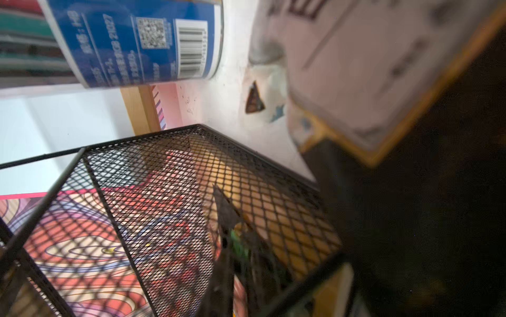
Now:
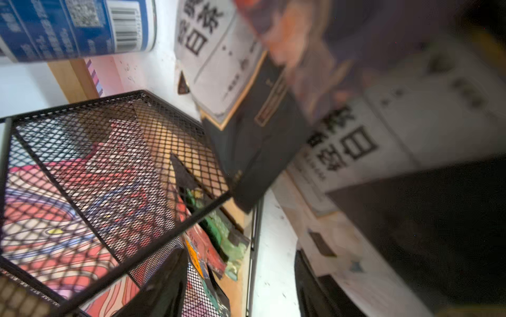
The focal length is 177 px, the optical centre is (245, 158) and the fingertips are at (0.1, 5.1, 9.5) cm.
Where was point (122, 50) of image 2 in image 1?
[185, 75]
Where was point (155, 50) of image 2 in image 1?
[217, 75]
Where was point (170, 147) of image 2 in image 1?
[218, 179]
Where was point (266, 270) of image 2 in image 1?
out of view
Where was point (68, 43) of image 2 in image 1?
[134, 66]
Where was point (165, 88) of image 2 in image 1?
[222, 118]
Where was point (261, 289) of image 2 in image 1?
out of view
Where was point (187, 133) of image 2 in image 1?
[241, 165]
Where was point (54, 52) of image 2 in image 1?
[121, 77]
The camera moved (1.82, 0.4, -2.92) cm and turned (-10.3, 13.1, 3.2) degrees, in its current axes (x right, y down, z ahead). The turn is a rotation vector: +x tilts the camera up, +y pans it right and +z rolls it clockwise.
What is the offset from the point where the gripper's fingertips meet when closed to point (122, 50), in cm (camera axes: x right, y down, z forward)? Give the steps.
Same point in image 1: (185, 75)
Lens distortion: small
Corrected for the turn = (185, 75) rotated by (10.3, -13.1, -3.2) degrees = (117, 23)
Disparity in y = 23 − 50 = -27 px
Pixels from centre = 23 − 158 = -135 px
Depth = (focal length × move down − pixels from centre × move ahead) / disparity = (177 × 0.4 − (-135) × (-2.92)) / (-27) = (70.8 − 394.2) / (-27) = -323.4 / (-27) = 12.0 cm
Right of the camera ≈ -8.3 cm
Down from the camera ≈ -6.8 cm
Offset = (right, down, depth) − fingertips = (-8.3, -6.8, 12.0) − (0.1, 5.1, 9.5) = (-8.4, -11.9, 2.5) cm
Between the fingers? no
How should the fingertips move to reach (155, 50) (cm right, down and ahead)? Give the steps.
Same point in image 1: (217, 75)
Lens distortion: small
Corrected for the turn = (217, 75) rotated by (10.3, -13.1, -3.2) degrees = (160, 27)
Disparity in y = 27 − 50 = -23 px
Pixels from centre = 27 − 158 = -131 px
Depth = (focal length × move down − pixels from centre × move ahead) / disparity = (177 × 0.4 − (-131) × (-2.92)) / (-23) = (70.8 − 382.52) / (-23) = -311.72 / (-23) = 13.6 cm
Right of the camera ≈ -6.9 cm
Down from the camera ≈ -7.7 cm
Offset = (right, down, depth) − fingertips = (-6.9, -7.7, 13.6) − (0.1, 5.1, 9.5) = (-7.0, -12.8, 4.1) cm
Between the fingers? no
